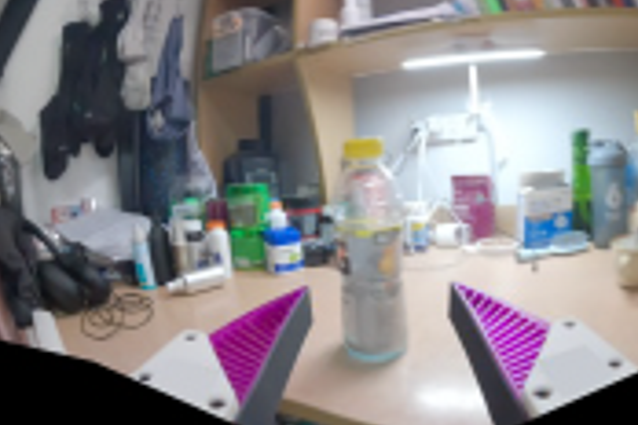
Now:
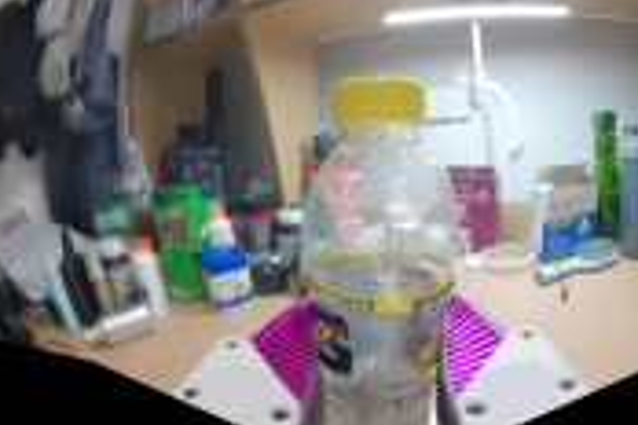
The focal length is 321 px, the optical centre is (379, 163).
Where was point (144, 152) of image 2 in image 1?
[209, 160]
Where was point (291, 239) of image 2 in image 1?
[332, 228]
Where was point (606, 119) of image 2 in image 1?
[581, 136]
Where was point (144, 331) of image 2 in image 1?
[217, 285]
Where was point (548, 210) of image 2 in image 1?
[528, 208]
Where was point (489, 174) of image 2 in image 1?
[484, 181]
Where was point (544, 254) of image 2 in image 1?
[527, 243]
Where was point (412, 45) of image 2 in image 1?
[429, 80]
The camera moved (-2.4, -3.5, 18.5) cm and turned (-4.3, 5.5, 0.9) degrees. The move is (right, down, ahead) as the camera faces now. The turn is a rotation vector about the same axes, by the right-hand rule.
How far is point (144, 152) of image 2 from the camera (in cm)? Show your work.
Same point in image 1: (209, 160)
Lens distortion: too large to triangulate
Depth by eye ≈ 61.5 cm
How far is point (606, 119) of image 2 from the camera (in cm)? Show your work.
Same point in image 1: (581, 136)
Lens distortion: too large to triangulate
Depth by eye ≈ 48.1 cm
